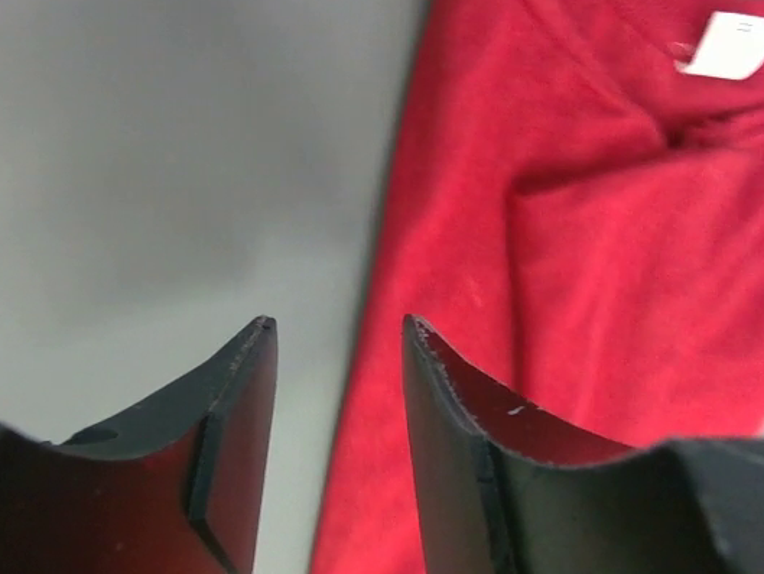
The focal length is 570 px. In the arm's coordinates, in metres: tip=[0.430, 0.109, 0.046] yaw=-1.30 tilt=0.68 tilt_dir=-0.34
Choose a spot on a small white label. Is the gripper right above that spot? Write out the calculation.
Small white label: at (731, 46)
Where the gripper would land: (298, 291)
Gap right in the picture ≈ 0.155 m
Gap up in the picture ≈ 0.071 m
Picture right, in the arm's axes = (cos(yaw), sin(yaw)) = (cos(-1.30), sin(-1.30)) = (0.267, -0.964)
Picture up, in the arm's axes = (-sin(yaw), cos(yaw)) = (0.964, 0.267)
Move = gap right · picture right + gap up · picture up = 0.155 · (0.267, -0.964) + 0.071 · (0.964, 0.267) = (0.110, -0.130) m
Target = tip + move = (0.430, 0.109) + (0.110, -0.130) = (0.540, -0.021) m
Length of the move = √(0.110² + (-0.130)²) = 0.170 m
Lined up (within 0.02 m)? 0.170 ≥ 0.02, so no
